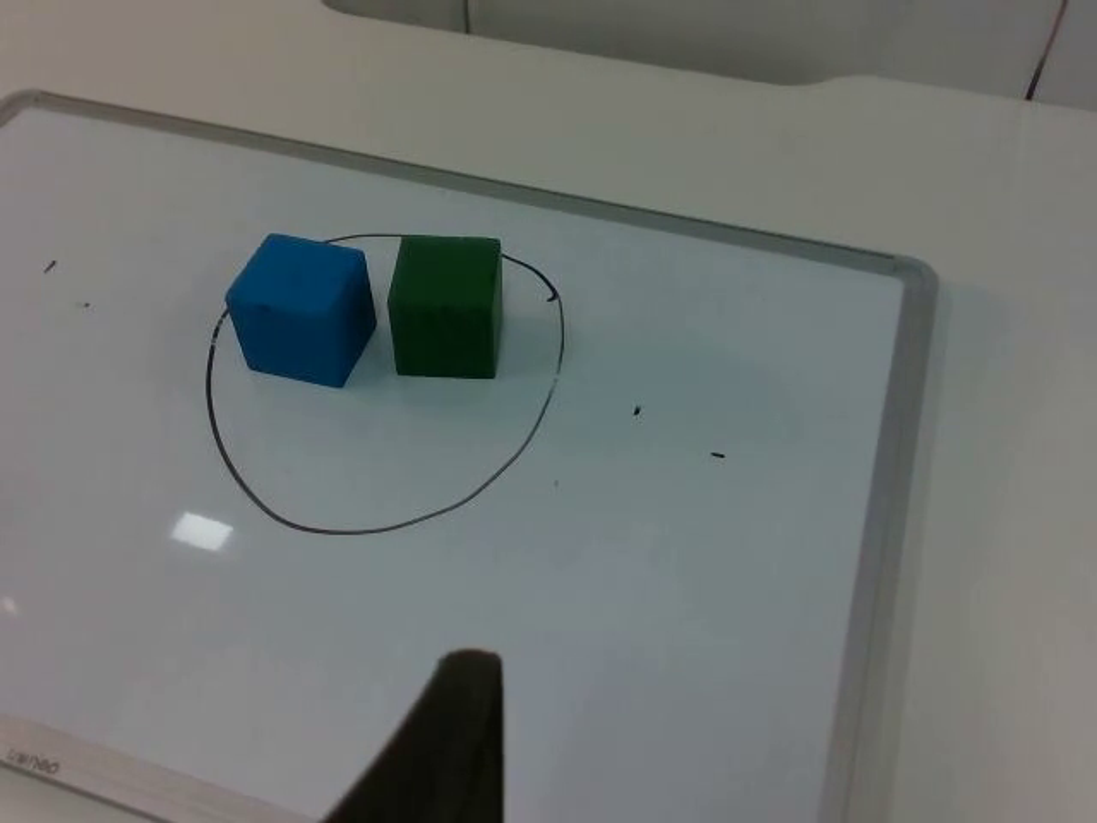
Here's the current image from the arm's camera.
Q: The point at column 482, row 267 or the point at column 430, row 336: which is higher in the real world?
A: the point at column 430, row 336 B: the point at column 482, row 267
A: B
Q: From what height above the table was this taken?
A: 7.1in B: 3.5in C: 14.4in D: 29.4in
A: C
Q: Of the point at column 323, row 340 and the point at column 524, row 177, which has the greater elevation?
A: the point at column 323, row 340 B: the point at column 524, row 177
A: A
